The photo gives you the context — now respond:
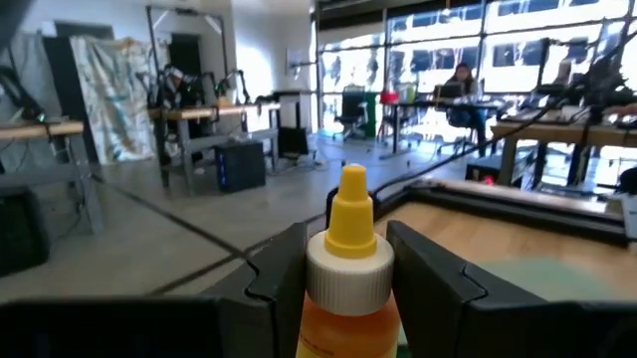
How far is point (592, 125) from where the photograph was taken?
52.95 inches

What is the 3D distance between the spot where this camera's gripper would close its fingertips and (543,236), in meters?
0.458

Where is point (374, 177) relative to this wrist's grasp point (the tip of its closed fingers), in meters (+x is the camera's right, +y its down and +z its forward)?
(0.555, -0.065, 3.263)

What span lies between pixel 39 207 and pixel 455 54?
14.953 ft

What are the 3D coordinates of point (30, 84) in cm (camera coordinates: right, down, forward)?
(-306.6, -103.5, 337.1)

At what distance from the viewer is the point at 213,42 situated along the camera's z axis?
4.120 m

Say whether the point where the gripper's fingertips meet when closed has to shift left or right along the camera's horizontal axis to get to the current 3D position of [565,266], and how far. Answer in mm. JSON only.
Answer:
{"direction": "right", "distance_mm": 279}

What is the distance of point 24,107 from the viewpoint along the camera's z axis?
235.3cm

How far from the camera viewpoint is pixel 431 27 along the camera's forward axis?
14.223 ft

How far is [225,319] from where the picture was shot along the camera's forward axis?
1.51 inches

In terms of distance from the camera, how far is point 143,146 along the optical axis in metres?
4.158

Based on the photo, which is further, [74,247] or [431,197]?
[74,247]

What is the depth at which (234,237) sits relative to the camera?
89.60 inches

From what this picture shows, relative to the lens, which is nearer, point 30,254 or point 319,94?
point 30,254

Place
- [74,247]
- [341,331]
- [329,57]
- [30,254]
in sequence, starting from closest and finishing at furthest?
[341,331] < [30,254] < [74,247] < [329,57]

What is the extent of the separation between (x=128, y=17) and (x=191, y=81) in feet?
4.826

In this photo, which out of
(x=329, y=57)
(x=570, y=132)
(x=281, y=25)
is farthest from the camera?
(x=329, y=57)

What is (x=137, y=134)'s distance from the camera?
411.3 cm

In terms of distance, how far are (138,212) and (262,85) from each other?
2.363 meters

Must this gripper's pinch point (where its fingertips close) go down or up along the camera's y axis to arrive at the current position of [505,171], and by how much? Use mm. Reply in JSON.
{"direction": "up", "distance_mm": 69}

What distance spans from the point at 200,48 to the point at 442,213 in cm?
427.6

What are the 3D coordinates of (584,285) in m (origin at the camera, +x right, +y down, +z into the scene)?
(0.280, 0.110, 0.338)

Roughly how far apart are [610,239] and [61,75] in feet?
15.781

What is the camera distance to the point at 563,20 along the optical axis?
11.480 feet

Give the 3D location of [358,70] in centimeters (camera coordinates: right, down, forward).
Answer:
(59.5, -174.0, 500.9)

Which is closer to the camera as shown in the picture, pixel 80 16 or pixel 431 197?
pixel 431 197

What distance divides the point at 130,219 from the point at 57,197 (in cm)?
90.9
